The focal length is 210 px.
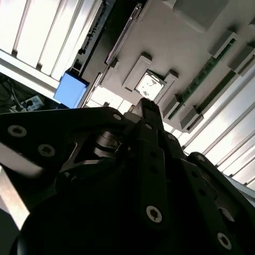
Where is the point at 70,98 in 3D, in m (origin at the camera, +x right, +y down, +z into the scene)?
(-0.046, -0.023, 0.170)

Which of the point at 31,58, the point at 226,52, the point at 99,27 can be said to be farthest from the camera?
the point at 31,58

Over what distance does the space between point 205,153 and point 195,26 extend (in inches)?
11.10

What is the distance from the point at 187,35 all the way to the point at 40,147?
264mm

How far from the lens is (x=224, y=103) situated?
332 millimetres

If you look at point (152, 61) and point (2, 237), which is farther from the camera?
point (2, 237)

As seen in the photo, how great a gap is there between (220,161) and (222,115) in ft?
0.33

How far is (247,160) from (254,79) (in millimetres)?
157

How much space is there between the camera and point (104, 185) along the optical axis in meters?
0.08

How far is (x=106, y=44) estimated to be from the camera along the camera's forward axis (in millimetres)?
151

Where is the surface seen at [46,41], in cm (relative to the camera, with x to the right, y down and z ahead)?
(-11.7, -12.5, 30.4)

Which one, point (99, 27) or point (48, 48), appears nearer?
point (99, 27)

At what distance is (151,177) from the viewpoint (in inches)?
3.13

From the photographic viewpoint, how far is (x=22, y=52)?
0.31 meters

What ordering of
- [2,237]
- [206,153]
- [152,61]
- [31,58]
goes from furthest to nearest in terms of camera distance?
1. [2,237]
2. [206,153]
3. [31,58]
4. [152,61]

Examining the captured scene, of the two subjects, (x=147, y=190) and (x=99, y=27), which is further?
(x=99, y=27)

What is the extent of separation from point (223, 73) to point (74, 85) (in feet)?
0.76

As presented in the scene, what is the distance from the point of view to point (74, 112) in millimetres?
104

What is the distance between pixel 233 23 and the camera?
0.873 ft

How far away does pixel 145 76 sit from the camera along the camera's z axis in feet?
1.00

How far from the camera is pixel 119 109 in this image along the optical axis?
1.157 feet

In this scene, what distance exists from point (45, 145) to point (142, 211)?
0.04 m

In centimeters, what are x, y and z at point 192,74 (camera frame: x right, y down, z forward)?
(9.4, -7.8, 30.4)
